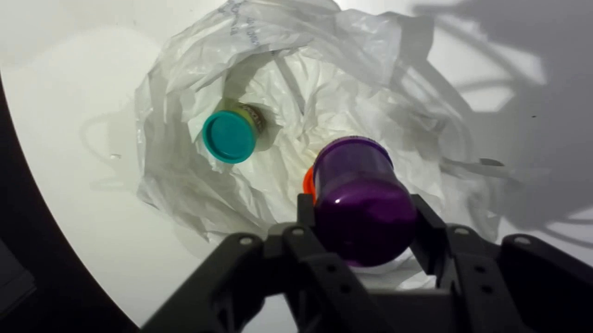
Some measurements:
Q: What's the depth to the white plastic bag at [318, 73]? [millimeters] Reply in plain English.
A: Depth: 314 millimeters.
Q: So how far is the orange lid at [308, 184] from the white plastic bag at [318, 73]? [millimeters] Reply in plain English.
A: About 104 millimeters.
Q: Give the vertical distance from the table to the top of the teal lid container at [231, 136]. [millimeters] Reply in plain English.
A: Its top is 56 millimeters up.
